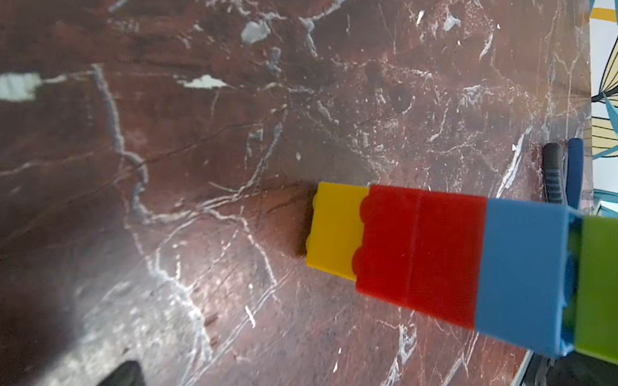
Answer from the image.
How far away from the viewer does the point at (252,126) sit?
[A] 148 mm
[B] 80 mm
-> [A] 148 mm
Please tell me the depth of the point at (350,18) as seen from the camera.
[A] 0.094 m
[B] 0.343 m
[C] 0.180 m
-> [C] 0.180 m
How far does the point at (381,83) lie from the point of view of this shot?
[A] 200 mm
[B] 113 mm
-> [A] 200 mm
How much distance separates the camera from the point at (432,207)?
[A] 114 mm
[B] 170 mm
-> [A] 114 mm
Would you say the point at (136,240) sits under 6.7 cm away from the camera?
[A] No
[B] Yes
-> [A] No
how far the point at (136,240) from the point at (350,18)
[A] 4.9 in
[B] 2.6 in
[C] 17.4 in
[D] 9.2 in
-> [A] 4.9 in
